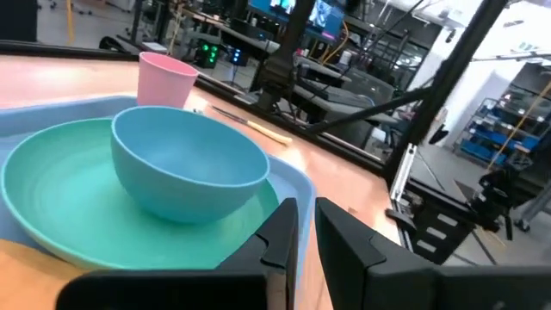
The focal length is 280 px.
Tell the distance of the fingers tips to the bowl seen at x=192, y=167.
Approx. 237 mm
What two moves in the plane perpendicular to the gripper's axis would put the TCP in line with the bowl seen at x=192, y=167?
109 mm to the left; 64 mm down
